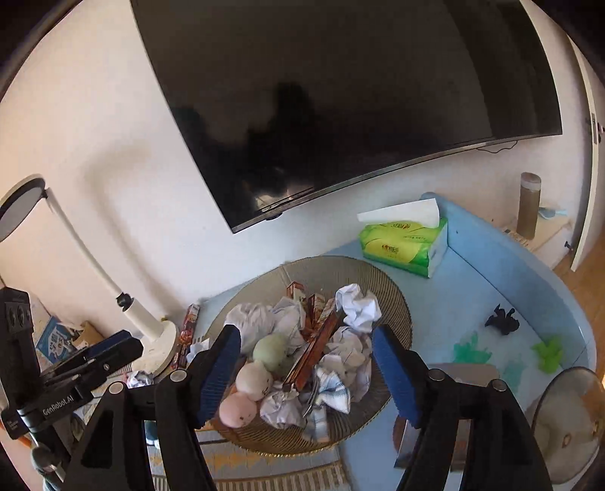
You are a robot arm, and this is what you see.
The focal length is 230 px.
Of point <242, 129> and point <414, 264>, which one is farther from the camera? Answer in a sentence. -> I think point <414, 264>.
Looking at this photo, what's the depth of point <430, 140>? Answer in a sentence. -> Its depth is about 27.5cm.
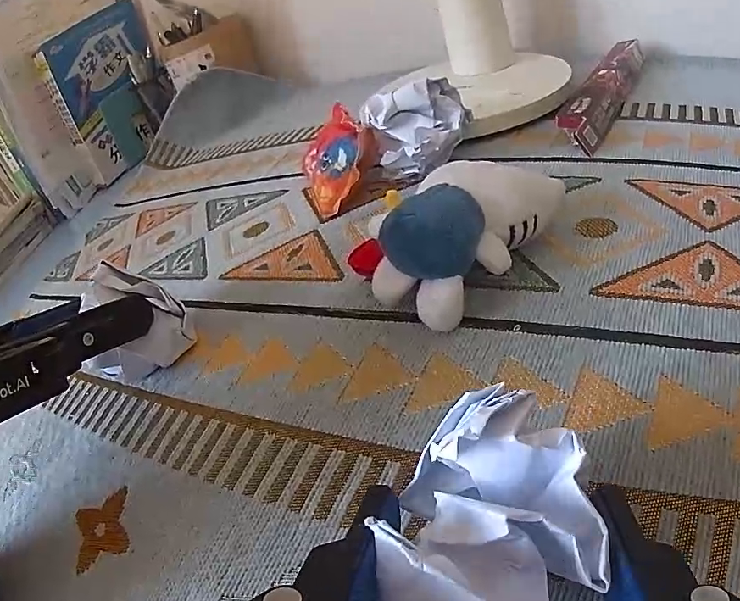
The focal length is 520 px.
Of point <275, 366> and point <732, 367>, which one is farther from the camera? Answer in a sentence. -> I think point <275, 366>.
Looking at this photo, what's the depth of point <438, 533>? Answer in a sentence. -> Its depth is about 9.5cm.
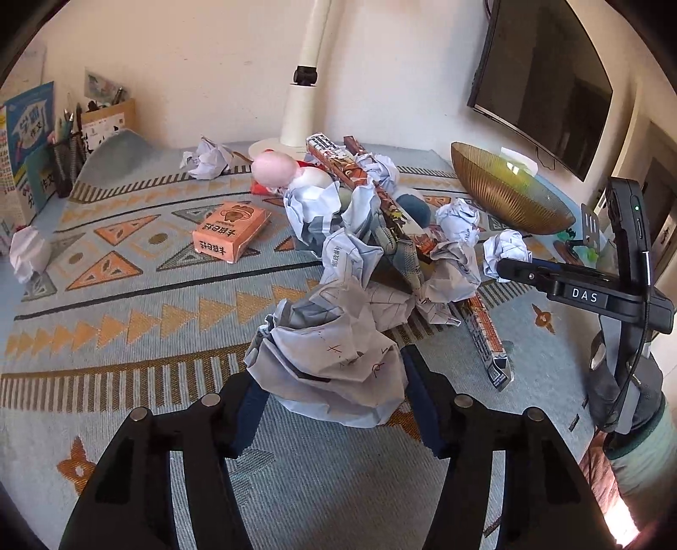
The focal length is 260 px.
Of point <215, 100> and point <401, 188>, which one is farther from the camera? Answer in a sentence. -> I think point <215, 100>.
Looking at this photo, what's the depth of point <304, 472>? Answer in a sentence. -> Its depth is about 10.1cm.
